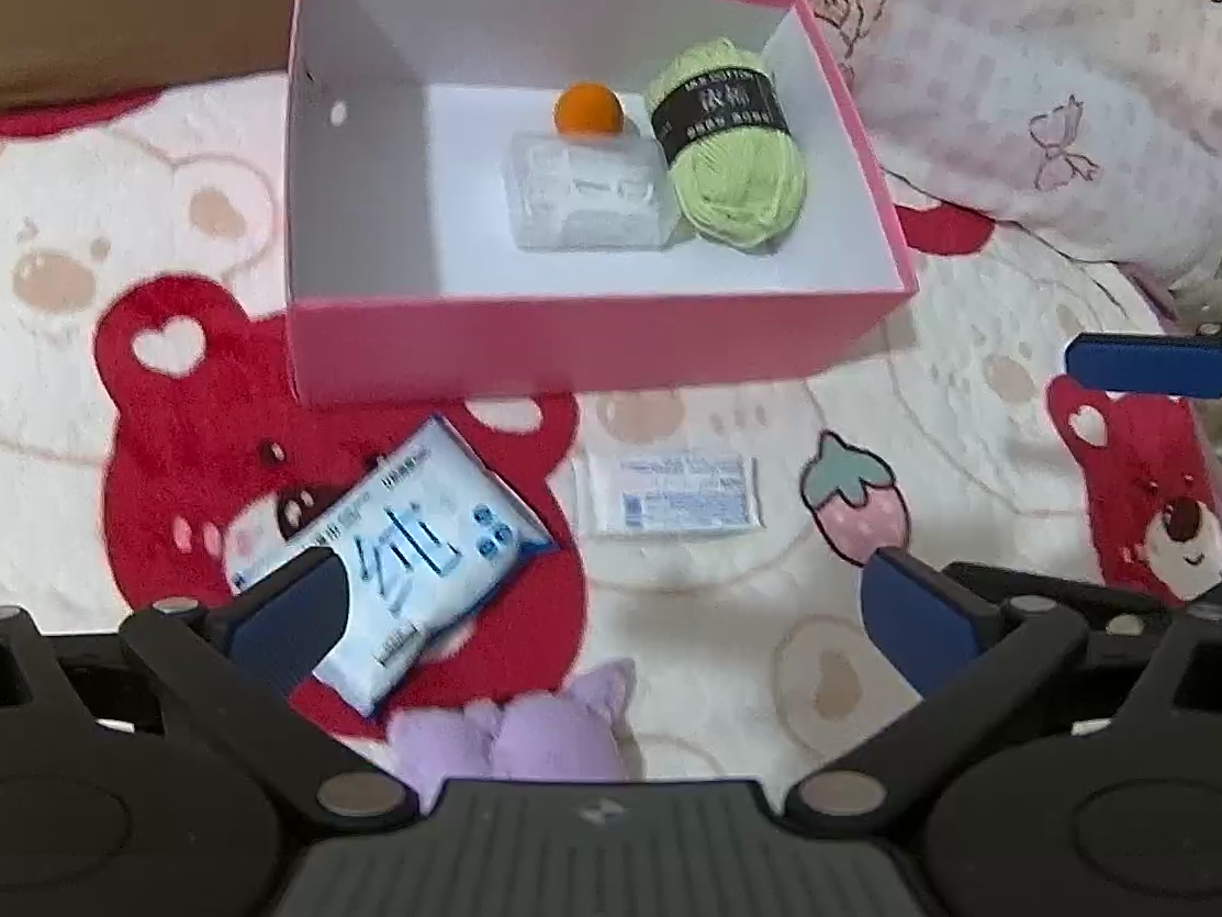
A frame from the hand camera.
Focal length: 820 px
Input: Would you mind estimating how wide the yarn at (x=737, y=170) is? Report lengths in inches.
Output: roughly 2.7 inches
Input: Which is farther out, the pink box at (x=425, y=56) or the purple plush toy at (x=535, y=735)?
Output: the pink box
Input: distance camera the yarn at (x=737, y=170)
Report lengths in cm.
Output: roughly 42.3 centimeters
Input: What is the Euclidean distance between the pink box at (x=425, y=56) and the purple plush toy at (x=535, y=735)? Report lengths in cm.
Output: roughly 35.8 centimeters
